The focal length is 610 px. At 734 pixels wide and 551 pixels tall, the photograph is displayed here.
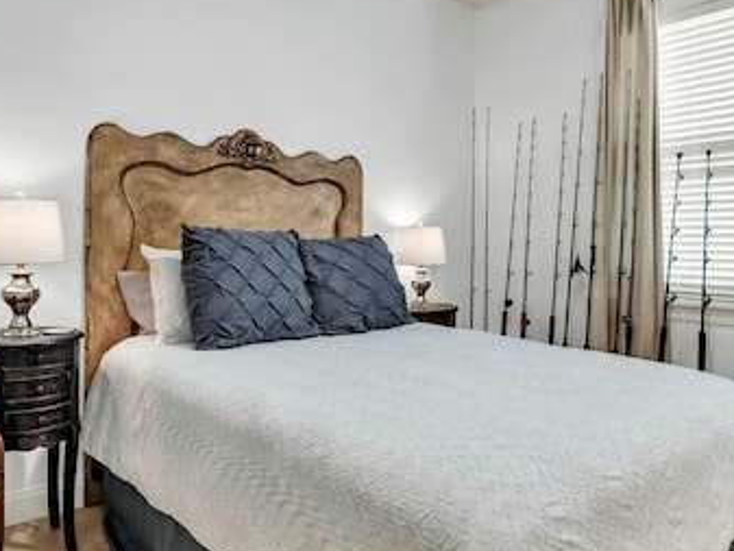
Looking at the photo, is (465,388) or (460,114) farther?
(460,114)

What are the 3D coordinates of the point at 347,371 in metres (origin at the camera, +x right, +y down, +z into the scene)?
(-0.06, 0.29, 1.87)

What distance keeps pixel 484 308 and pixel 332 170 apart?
1.50 metres

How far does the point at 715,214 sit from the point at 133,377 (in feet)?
9.24

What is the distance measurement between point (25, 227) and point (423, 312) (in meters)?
2.06

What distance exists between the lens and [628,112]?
3273 millimetres

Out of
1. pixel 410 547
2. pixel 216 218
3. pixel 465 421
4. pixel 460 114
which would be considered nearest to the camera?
pixel 410 547

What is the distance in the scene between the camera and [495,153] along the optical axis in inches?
161

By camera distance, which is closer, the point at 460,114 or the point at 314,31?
the point at 314,31

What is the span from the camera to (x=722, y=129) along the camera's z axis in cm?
306

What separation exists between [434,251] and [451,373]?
5.45 ft

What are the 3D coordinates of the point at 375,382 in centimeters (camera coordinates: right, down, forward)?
(2, 30, 174)

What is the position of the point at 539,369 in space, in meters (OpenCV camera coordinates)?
(0.53, 0.28, 1.91)

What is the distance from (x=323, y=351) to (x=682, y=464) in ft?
3.85

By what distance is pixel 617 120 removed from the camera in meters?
3.30

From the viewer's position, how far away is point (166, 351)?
2.18m

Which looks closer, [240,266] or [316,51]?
[240,266]

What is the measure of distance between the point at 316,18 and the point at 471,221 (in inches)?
67.4

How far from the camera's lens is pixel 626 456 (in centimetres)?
127

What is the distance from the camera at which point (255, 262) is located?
244 cm

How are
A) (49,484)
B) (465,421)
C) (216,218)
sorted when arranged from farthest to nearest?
(216,218) > (49,484) > (465,421)

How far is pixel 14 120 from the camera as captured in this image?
7.69 ft

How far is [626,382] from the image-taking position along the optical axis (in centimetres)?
175
